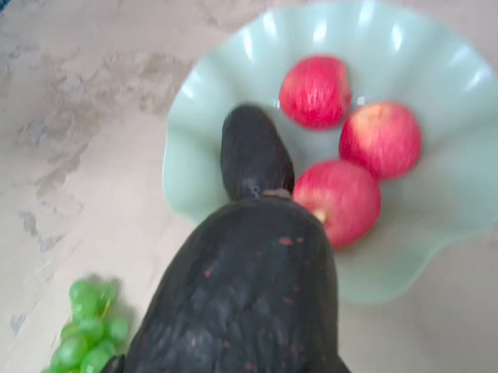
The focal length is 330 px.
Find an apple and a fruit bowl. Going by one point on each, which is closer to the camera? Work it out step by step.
Apple: at (338, 190), depth ~ 21.0 cm
Fruit bowl: at (412, 63), depth ~ 25.2 cm
Compare the depths: 21.0 < 25.2
Answer: apple
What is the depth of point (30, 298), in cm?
30.6
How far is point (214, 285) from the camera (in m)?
0.079
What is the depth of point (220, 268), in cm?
8.2
